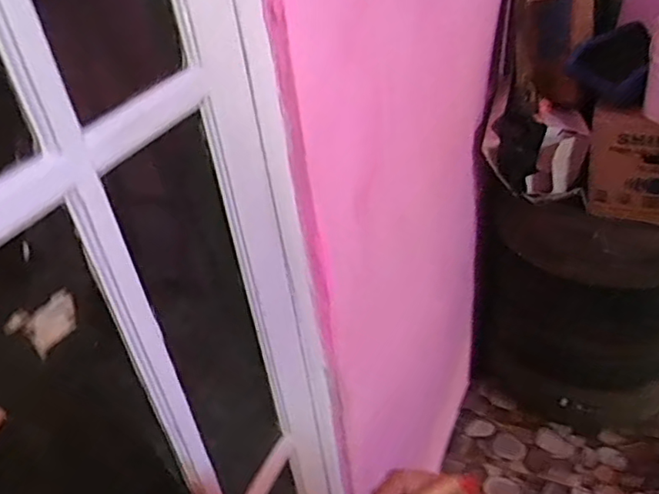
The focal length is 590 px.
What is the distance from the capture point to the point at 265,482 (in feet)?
2.359

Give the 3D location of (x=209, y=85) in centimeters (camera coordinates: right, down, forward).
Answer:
(-9.9, -13.3, 48.9)

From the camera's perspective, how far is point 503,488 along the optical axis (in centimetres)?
164.2

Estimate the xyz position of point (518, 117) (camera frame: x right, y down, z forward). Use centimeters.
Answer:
(45.8, -31.4, 140.7)

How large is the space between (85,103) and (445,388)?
135.4cm

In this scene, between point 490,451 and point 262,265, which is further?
point 490,451

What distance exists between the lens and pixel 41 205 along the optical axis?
14.56 inches

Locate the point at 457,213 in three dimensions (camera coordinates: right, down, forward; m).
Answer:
(0.335, -0.087, 1.521)

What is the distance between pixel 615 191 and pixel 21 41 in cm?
135.3

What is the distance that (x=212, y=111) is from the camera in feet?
1.645

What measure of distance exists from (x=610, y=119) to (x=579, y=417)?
920 millimetres

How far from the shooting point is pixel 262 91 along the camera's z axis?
1.832 feet

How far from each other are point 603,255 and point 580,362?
1.444 feet

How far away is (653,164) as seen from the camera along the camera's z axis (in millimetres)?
1324

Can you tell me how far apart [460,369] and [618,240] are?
1.936 ft

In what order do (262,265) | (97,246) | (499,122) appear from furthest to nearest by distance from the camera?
(499,122) → (262,265) → (97,246)

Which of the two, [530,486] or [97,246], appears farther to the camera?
[530,486]

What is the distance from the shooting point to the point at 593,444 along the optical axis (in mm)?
1710

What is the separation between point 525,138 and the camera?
1.414m

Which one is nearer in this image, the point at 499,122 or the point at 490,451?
the point at 499,122

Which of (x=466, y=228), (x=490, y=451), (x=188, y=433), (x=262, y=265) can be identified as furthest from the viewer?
(x=490, y=451)

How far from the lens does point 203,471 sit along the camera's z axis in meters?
0.592

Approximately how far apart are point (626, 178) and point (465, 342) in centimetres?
64.3
